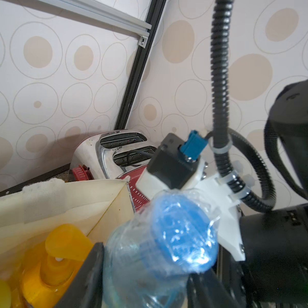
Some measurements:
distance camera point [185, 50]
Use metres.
Close to 0.516 metres.
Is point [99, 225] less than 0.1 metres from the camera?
No.
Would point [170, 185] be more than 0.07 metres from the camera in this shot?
Yes.
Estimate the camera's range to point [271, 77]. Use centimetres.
43.2 centimetres, roughly.
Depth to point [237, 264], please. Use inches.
It's about 5.0 inches away.
